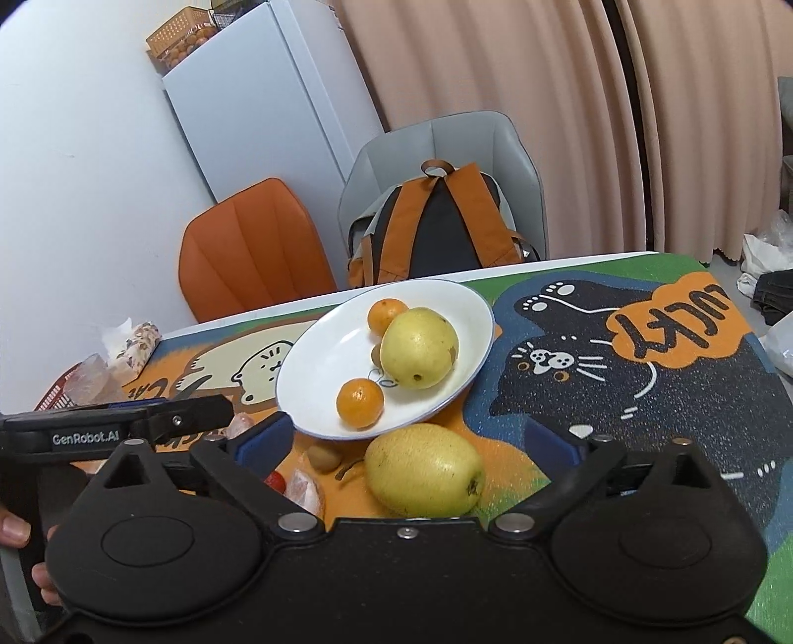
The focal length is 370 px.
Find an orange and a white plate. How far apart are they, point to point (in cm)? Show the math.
Orange: pixel (359, 401), depth ≈ 28.4 cm
White plate: pixel (331, 354), depth ≈ 38.9 cm
Offset in the image plane ≈ 5.2 cm
Depth offset = 38.9 - 28.4 = 10.5 cm
Total distance = sqrt(offset in the image plane^2 + depth offset^2) = sqrt(5.2^2 + 10.5^2) = 11.7 cm
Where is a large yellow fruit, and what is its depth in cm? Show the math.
Location: (420, 347)
Opposite edges: (394, 381), (442, 317)
Span in pixels = sqrt((442 - 394)^2 + (381 - 317)^2) = 80 px
True span ≈ 6.6 cm
Distance from the camera = focal length * true span / span in pixels = 370 * 6.6 / 80 = 30.5 cm
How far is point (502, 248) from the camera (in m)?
0.642
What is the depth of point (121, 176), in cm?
80.0
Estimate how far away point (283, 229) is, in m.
1.039
